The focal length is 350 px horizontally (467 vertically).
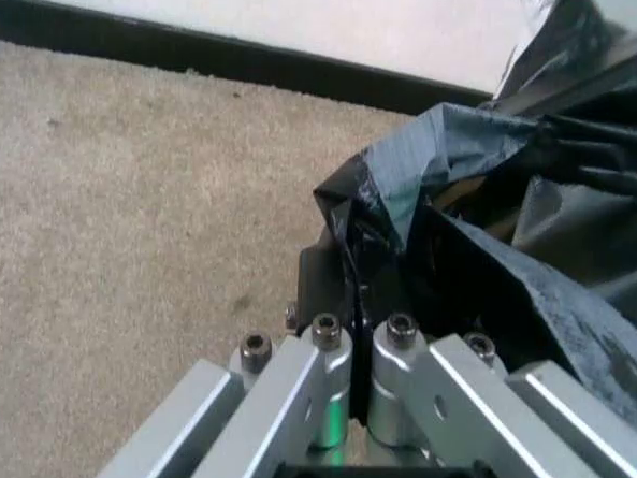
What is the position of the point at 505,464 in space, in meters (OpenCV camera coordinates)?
(0.034, 0.031, 0.063)

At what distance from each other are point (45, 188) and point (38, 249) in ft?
0.229

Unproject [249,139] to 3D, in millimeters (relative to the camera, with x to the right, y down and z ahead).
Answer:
(-96, -105, 487)

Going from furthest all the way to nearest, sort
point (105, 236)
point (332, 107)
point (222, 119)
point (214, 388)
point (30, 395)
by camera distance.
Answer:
point (332, 107) > point (222, 119) > point (105, 236) > point (30, 395) > point (214, 388)

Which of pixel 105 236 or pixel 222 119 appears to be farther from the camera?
pixel 222 119

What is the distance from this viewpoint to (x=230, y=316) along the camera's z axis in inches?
13.69

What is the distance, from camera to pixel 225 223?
1.325 ft

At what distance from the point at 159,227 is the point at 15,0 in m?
0.344

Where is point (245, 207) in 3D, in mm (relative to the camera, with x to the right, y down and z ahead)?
(-88, -28, 422)

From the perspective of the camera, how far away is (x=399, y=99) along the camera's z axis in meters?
0.583

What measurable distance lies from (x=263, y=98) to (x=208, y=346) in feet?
1.056

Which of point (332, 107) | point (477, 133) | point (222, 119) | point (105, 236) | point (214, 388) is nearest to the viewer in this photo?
point (214, 388)

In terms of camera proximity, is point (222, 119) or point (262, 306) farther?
point (222, 119)

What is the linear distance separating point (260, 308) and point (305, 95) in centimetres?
31.1

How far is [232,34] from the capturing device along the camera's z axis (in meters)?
0.513

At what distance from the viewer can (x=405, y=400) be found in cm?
9.2

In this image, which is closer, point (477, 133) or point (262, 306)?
point (477, 133)

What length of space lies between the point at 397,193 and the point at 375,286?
0.087 feet

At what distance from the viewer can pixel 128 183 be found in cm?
40.3

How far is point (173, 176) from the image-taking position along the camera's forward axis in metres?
0.422

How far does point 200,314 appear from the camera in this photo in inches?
13.43

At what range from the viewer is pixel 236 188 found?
1.427 ft

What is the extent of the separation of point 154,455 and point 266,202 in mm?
380
